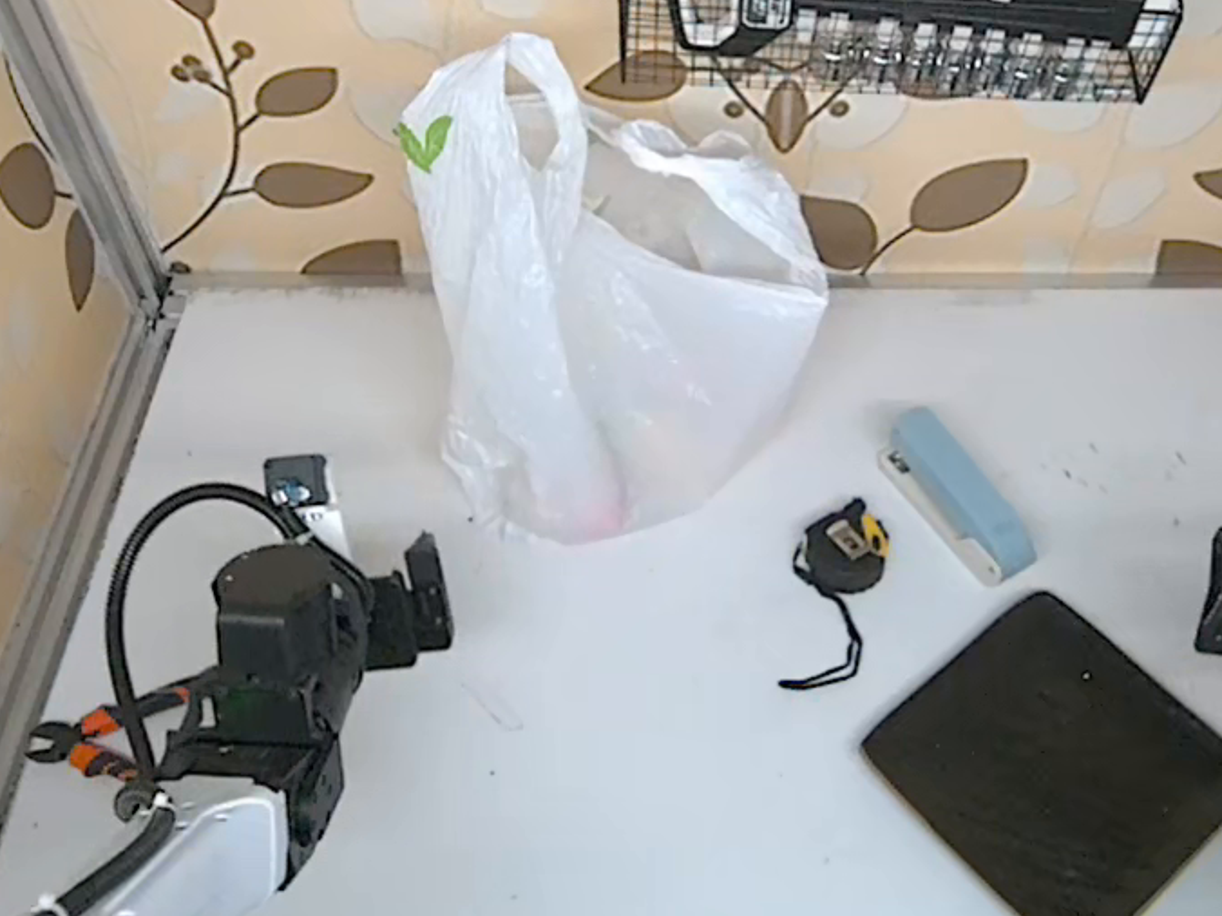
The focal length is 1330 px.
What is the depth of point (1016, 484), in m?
1.09
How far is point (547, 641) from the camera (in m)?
1.08
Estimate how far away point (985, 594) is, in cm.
101.9
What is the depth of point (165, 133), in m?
1.14
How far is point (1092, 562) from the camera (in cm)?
107.1
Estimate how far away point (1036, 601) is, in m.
0.99
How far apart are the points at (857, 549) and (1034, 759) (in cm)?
19.6
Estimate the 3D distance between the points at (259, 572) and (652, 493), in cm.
40.3
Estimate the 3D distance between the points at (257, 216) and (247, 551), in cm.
57.8
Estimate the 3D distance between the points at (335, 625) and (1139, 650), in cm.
59.6
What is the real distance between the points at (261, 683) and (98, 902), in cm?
17.9
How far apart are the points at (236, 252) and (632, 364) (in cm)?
47.1
